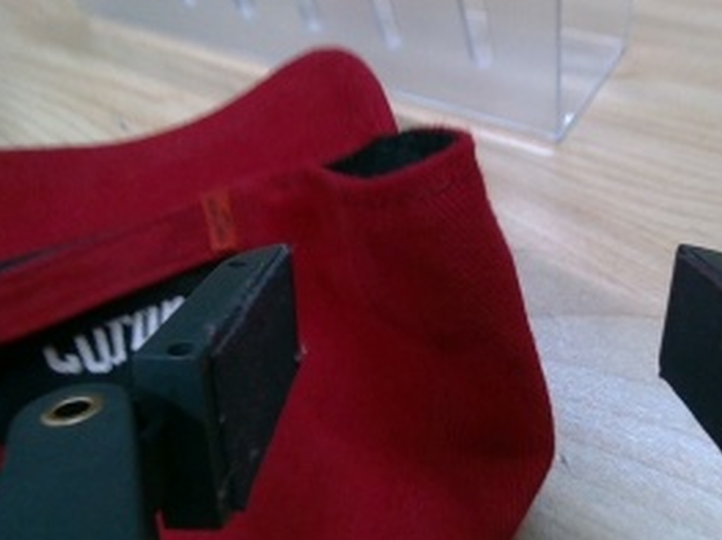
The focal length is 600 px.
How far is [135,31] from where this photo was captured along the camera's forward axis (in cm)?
33.4

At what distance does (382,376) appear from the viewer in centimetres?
14.3

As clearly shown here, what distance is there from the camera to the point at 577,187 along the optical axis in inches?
7.64

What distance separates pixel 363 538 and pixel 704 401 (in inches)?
2.98

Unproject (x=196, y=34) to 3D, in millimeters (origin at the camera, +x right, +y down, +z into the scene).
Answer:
(-80, -116, 303)

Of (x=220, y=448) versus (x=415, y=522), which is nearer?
(x=220, y=448)

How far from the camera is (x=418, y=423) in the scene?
133 millimetres

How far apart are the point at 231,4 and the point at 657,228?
20.0 centimetres

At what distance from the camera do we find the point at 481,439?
120mm

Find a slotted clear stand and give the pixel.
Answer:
[402, 4]

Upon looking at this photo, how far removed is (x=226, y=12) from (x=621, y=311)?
21.4 cm

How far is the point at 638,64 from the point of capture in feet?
0.73

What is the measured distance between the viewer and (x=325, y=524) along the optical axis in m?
0.13

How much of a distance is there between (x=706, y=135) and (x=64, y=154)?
24.2 cm

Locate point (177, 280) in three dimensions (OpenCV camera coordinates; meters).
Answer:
(-0.058, 0.003, 0.198)

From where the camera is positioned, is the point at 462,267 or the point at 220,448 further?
the point at 462,267

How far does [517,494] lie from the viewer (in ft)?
0.38

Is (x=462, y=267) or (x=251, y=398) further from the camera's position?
(x=462, y=267)
